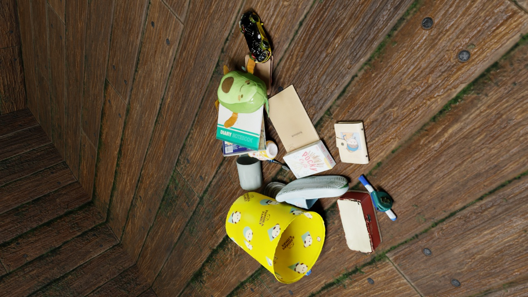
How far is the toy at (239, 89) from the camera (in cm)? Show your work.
Endpoints: (248, 58), (269, 113)
Real span ≈ 17.3 cm
Span in pixels = sqrt((269 - 248)^2 + (113 - 58)^2) = 59 px
Focal length ≈ 380 px
Depth = focal length * real span / span in pixels = 380 * 17.3 / 59 = 111.4 cm
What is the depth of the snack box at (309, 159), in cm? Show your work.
Endpoints: (289, 168), (329, 152)
Real span ≈ 12.9 cm
Span in pixels = sqrt((329 - 289)^2 + (168 - 152)^2) = 43 px
Depth = focal length * real span / span in pixels = 380 * 12.9 / 43 = 114.0 cm
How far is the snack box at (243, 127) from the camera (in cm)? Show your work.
Endpoints: (224, 107), (224, 156)
Real span ≈ 16.1 cm
Span in pixels = 156 - 107 = 49 px
Depth = focal length * real span / span in pixels = 380 * 16.1 / 49 = 124.9 cm
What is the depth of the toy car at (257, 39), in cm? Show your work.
Endpoints: (245, 11), (264, 62)
Real span ≈ 15.5 cm
Span in pixels = sqrt((264 - 245)^2 + (62 - 11)^2) = 54 px
Depth = focal length * real span / span in pixels = 380 * 15.5 / 54 = 109.1 cm
